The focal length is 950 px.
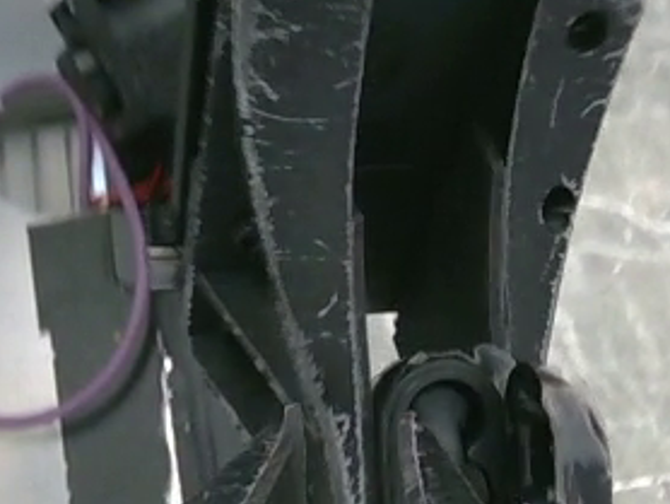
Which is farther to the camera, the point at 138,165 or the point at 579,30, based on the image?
the point at 138,165

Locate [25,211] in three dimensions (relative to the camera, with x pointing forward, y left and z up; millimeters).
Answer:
(548, 175, 23)

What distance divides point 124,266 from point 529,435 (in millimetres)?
398

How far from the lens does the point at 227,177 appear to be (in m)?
0.184

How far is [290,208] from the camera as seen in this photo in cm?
16.2

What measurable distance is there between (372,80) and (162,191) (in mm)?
386

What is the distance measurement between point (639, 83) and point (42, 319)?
39.1 centimetres

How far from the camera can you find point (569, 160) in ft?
0.577

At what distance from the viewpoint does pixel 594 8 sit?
0.531 feet

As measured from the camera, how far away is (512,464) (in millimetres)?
167

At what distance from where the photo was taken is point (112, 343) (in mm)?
516

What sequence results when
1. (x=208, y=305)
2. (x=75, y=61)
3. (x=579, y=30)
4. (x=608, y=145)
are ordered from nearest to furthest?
1. (x=579, y=30)
2. (x=208, y=305)
3. (x=75, y=61)
4. (x=608, y=145)

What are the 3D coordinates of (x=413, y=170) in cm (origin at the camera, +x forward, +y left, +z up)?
(19.7, -1.6, 1.7)

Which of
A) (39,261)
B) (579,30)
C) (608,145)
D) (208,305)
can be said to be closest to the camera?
(579,30)

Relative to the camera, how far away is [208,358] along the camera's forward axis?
0.210m

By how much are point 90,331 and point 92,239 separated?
2.13 inches

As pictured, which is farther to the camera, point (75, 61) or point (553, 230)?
point (75, 61)

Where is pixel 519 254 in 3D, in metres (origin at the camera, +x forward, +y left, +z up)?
(0.176, -0.034, -0.001)

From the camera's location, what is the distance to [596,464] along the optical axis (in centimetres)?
15.3

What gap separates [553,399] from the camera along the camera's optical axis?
0.508ft

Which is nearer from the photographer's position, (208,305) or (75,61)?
(208,305)

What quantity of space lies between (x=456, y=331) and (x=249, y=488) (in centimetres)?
8.4

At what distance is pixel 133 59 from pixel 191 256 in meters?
0.262
